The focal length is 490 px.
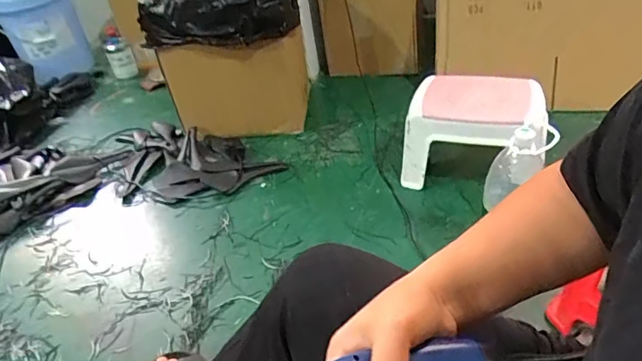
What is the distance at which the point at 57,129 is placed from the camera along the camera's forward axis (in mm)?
1555

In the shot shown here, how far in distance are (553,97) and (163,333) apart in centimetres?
113.3

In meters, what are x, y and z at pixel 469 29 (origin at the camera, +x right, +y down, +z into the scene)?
(0.412, -0.420, 1.368)

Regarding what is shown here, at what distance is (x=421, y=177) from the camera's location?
115.4 centimetres

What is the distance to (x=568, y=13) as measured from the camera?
50.77 inches

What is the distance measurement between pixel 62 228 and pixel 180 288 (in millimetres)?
468

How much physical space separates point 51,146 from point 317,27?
0.936 meters

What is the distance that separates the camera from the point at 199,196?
126.4cm

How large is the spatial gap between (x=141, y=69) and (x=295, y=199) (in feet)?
3.175

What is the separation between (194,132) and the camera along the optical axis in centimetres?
147.0

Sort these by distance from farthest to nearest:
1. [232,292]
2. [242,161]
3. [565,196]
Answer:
[242,161] > [232,292] > [565,196]

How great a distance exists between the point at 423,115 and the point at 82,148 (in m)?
1.017

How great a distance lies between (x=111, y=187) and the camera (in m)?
1.337

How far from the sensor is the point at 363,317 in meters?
0.349

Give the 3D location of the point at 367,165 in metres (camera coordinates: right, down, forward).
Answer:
(0.123, -0.040, 1.308)

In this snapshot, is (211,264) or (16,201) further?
(16,201)

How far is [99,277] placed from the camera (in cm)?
108.8

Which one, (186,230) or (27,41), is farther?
(27,41)

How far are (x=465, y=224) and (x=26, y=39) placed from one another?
1493 millimetres

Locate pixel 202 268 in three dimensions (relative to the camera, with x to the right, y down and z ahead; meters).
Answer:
(-0.259, 0.192, 1.073)

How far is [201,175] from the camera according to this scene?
130.2cm

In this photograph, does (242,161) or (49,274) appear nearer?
(49,274)

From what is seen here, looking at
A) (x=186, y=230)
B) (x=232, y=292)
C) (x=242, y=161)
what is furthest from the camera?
(x=242, y=161)
